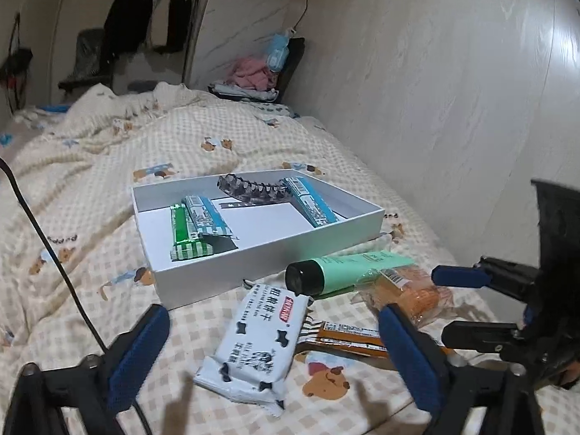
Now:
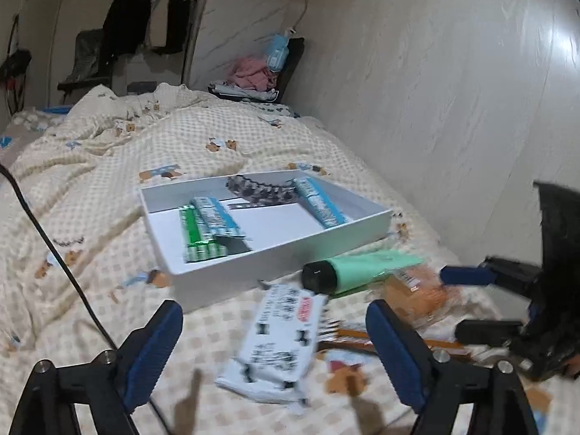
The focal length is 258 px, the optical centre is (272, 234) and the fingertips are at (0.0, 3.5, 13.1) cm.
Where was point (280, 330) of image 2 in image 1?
[261, 330]
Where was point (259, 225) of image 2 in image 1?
[249, 224]
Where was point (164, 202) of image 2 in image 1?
[156, 200]
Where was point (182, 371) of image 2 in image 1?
[162, 368]
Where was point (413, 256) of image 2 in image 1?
[406, 256]
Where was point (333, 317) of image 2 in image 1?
[316, 318]
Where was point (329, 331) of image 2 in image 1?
[311, 332]
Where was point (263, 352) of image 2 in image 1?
[242, 351]
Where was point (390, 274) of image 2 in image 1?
[379, 274]
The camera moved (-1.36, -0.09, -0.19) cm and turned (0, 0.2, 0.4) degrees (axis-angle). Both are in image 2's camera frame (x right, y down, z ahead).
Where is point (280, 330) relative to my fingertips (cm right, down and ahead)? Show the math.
In image 1: (261, 330)
Lens distortion: too large to triangulate
Depth ≈ 16.3 cm
Right of the camera ≈ 0.5 cm
Down from the camera ≈ 6.4 cm
From the fingertips = (right, down, depth) - fingertips = (0.5, 6.4, 16.3) - (0.0, 3.5, 13.1) = (0.5, 2.9, 3.2) cm
Would the fingertips close on that exact spot? no
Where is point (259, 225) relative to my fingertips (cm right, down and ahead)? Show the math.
In image 1: (249, 224)
Lens distortion: small
With the camera's turn undone = (249, 224) rotated by (0, -0.2, -0.4) degrees = (248, 224)
Disparity in x = 248 - 259 = -11 px
Pixels from centre = 248 - 272 = -24 px
Depth = (focal length · move right - pixels from centre · move ahead) / disparity = (258 · (-1.36) - (-24) · (-0.19)) / (-11) = (-350.88 - 4.56) / (-11) = -355.44 / (-11) = 32.3 cm
Right of the camera = (x - centre x) · depth / focal length = (259 - 272) · 32.3 / 258 = -1.6 cm
Down from the camera = (y - centre y) · depth / focal length = (225 - 234) · 32.3 / 258 = -1.1 cm
From the fingertips = (right, down, depth) - fingertips = (-1.6, -1.1, 32.3) - (0.0, 3.5, 13.1) = (-1.6, -4.6, 19.2) cm
Would the fingertips close on that exact spot? no
